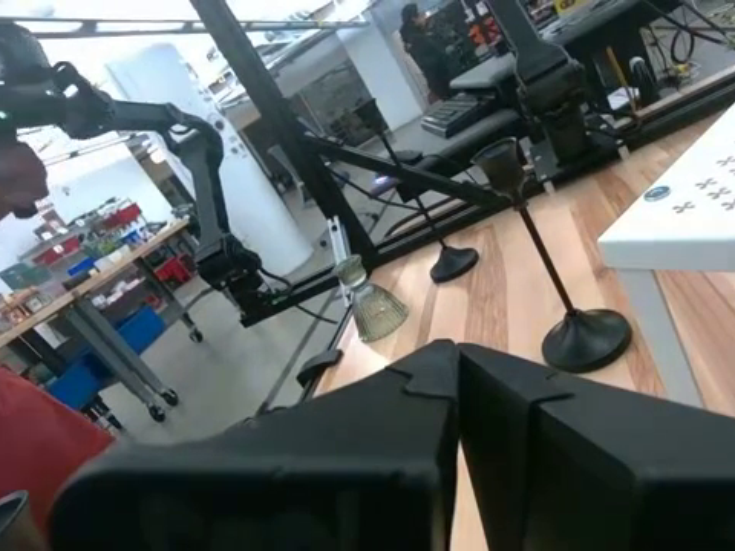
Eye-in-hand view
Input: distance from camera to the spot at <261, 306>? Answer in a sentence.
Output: Seen from the camera, the spot at <261, 306> lies at a depth of 0.95 metres.
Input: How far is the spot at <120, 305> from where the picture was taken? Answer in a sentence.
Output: From the lens, the spot at <120, 305> is about 4.67 metres away.
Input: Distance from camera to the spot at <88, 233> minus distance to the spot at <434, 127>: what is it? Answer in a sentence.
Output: Along the depth axis, the spot at <88, 233> lies beyond the spot at <434, 127> by 3.17 metres.
